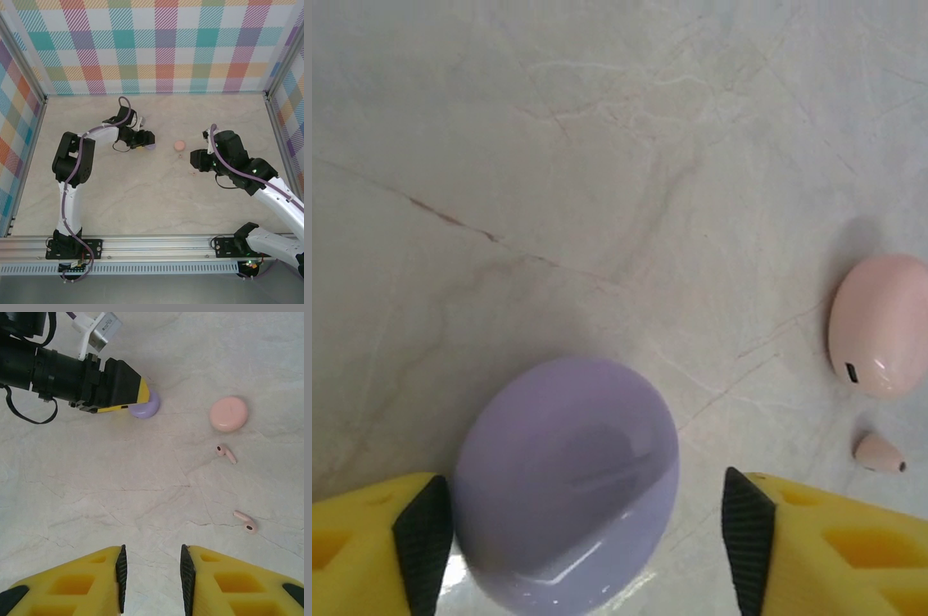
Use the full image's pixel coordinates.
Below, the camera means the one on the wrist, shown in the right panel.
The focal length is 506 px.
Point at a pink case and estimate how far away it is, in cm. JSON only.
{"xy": [884, 322], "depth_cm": 15.6}
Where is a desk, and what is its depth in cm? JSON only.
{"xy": [499, 192], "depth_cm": 9.6}
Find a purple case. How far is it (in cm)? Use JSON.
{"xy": [563, 494], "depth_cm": 8.7}
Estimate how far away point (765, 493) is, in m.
0.08
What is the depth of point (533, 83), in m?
0.10
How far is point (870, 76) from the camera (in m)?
0.17
